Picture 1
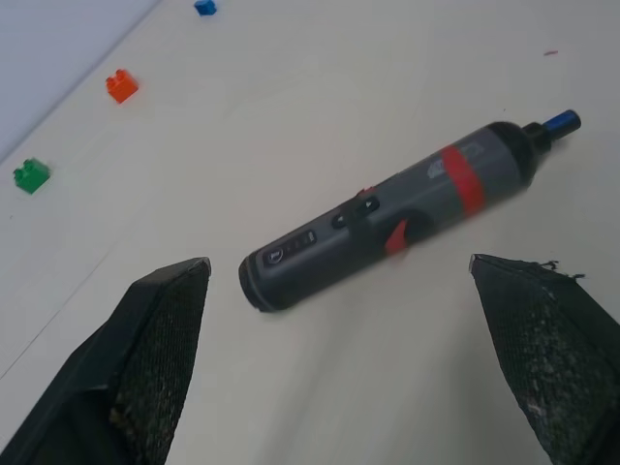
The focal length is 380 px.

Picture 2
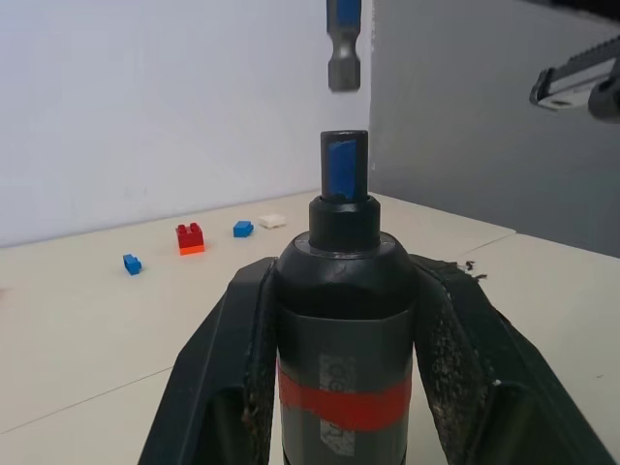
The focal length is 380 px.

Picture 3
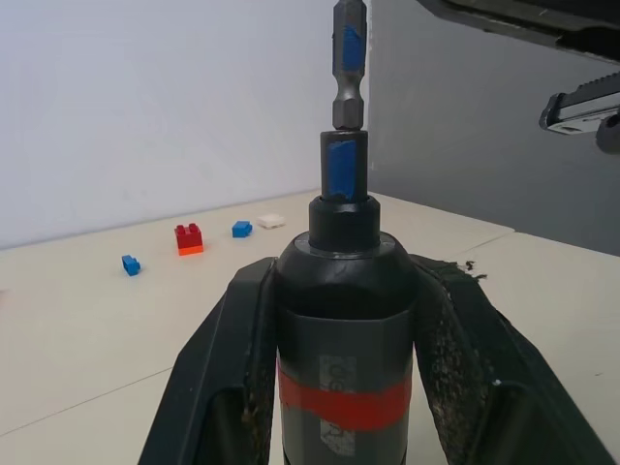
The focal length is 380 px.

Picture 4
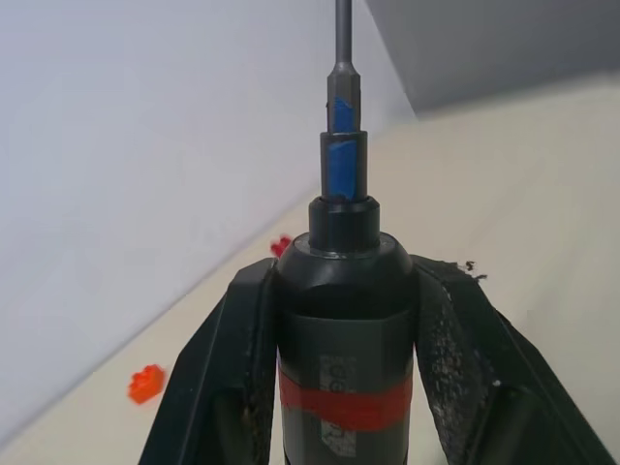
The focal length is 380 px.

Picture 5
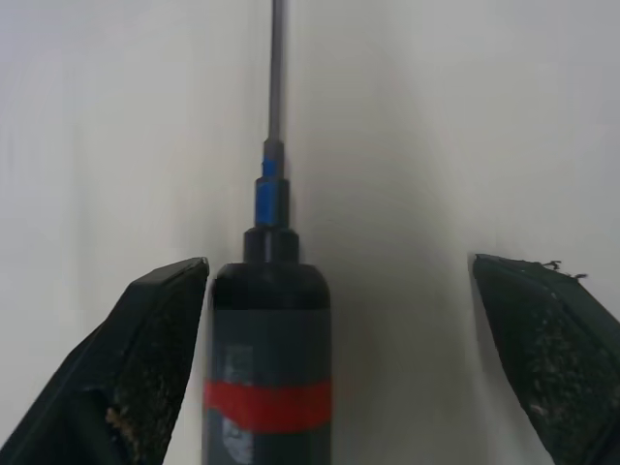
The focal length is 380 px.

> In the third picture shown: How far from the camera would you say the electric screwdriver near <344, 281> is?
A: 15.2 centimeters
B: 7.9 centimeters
B: 7.9 centimeters
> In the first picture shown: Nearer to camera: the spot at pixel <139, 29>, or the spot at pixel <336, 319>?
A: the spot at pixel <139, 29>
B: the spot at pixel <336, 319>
B: the spot at pixel <336, 319>
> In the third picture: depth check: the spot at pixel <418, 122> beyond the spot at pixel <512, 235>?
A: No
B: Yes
B: Yes
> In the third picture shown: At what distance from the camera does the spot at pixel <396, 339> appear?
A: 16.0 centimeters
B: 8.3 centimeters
B: 8.3 centimeters
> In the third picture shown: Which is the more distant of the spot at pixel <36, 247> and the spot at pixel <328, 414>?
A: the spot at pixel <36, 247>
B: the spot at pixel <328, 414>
A: the spot at pixel <36, 247>
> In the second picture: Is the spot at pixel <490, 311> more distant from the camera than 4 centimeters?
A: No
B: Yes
B: Yes
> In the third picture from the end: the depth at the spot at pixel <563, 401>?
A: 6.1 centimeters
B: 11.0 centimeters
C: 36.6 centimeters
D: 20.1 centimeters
A: 6.1 centimeters
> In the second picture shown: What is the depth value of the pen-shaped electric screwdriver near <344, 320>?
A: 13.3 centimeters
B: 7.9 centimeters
B: 7.9 centimeters
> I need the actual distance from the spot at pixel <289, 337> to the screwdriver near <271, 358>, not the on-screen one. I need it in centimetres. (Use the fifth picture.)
0.6 centimeters
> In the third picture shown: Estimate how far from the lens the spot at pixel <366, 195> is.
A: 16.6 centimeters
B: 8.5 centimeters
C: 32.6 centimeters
B: 8.5 centimeters
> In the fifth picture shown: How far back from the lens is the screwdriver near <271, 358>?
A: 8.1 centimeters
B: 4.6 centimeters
A: 8.1 centimeters
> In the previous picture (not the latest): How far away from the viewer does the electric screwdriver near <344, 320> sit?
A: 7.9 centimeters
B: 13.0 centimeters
A: 7.9 centimeters
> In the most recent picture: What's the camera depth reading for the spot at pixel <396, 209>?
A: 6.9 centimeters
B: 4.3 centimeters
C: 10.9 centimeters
C: 10.9 centimeters
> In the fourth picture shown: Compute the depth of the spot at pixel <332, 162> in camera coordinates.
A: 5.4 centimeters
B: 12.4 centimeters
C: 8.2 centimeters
C: 8.2 centimeters
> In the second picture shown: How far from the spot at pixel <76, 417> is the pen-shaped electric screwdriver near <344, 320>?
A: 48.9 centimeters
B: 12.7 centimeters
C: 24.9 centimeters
C: 24.9 centimeters
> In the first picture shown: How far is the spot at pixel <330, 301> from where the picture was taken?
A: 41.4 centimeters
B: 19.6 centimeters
B: 19.6 centimeters
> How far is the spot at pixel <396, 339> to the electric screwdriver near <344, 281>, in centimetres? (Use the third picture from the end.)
1.8 centimeters
